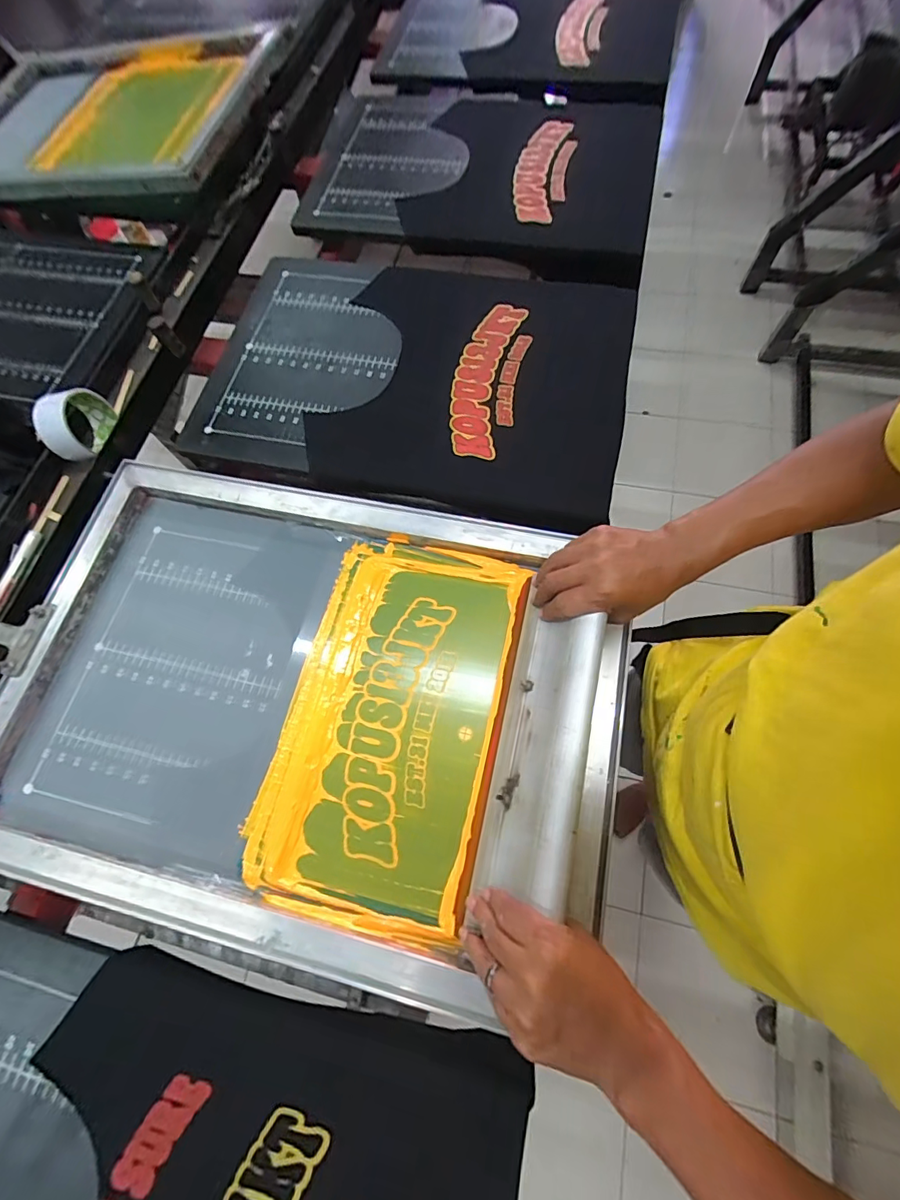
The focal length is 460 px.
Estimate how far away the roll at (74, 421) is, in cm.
61.8
